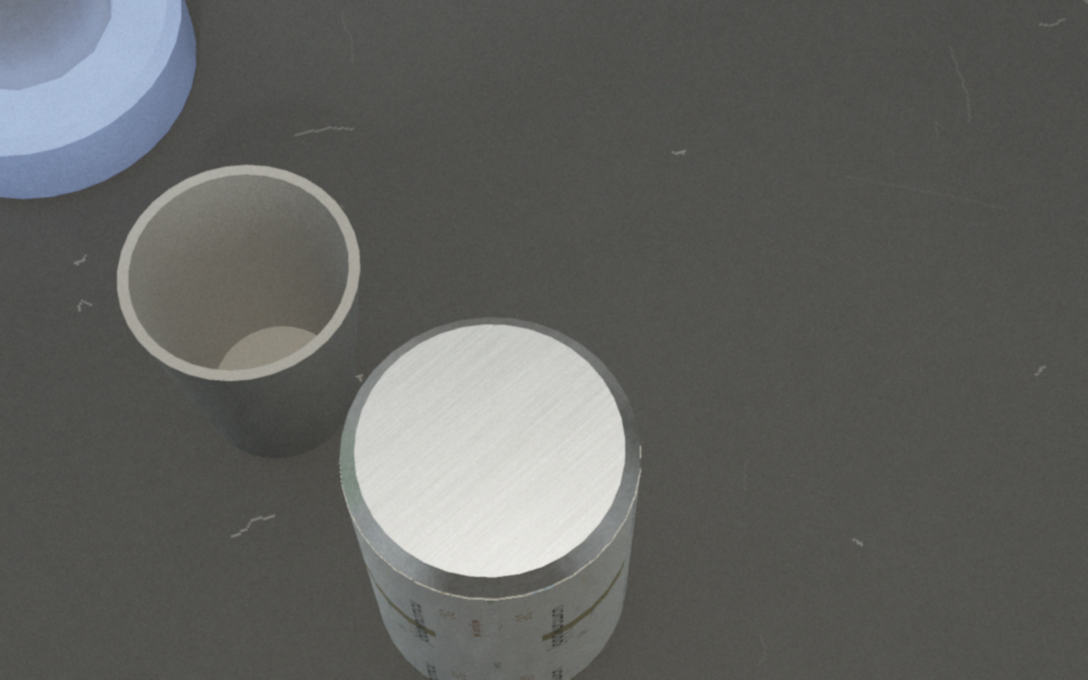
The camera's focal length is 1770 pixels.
- Distance of the can located at <494, 499> relative to the cup located at <249, 303>?
- 155 millimetres.
- I need to know which is nearer the camera, pixel <952, 270> or the can located at <494, 499>.
- The can located at <494, 499>.
- So which is further, pixel <1039, 295> or pixel <507, 478>?
- Pixel <1039, 295>.
